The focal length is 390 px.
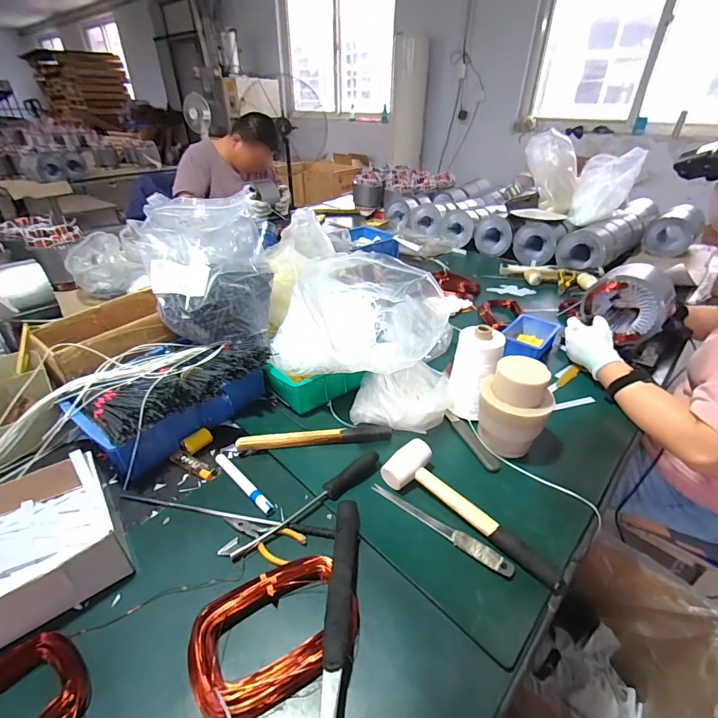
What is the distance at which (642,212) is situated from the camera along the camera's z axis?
1.76m

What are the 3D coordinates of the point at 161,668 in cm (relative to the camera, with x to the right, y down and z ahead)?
(-21.3, 33.2, 42.3)

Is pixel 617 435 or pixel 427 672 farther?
pixel 617 435

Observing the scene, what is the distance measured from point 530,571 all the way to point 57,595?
0.56 meters

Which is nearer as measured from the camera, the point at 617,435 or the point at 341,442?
the point at 341,442

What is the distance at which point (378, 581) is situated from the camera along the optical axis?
0.49 meters

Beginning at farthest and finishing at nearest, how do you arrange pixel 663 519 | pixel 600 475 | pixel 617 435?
pixel 663 519
pixel 617 435
pixel 600 475

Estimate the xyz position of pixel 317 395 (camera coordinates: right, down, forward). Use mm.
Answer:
(-81, 72, 769)

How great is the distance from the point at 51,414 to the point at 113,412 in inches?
6.99

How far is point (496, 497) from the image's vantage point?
599 mm

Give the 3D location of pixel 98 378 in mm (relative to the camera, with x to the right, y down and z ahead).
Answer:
(-448, 34, 675)

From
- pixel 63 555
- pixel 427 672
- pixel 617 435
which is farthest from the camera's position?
pixel 617 435

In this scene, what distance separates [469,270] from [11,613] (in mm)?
1649

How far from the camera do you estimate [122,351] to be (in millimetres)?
759

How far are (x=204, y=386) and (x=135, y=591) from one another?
11.20 inches

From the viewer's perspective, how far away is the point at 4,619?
0.43 m

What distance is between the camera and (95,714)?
1.277ft

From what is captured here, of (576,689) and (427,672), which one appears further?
(576,689)

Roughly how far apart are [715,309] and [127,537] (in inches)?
54.14

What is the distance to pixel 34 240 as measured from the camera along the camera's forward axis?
1.16 metres

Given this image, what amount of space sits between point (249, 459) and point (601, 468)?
578 mm

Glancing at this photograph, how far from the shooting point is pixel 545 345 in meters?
0.88

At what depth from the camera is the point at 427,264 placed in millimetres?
1459
